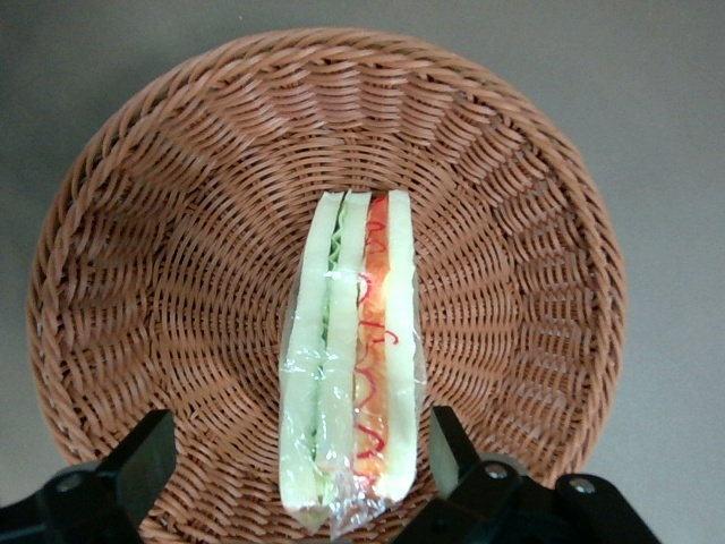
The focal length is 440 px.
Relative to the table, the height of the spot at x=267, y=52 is 6.0 cm.
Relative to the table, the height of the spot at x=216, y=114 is 4.2 cm.
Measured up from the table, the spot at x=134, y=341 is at 1.6 cm.
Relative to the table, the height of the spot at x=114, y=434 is 3.4 cm.
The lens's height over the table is 26.1 cm.
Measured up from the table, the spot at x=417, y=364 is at 9.3 cm.
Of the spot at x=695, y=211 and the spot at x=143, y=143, the spot at x=695, y=211 is lower.
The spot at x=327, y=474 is 11.8 cm above the table.
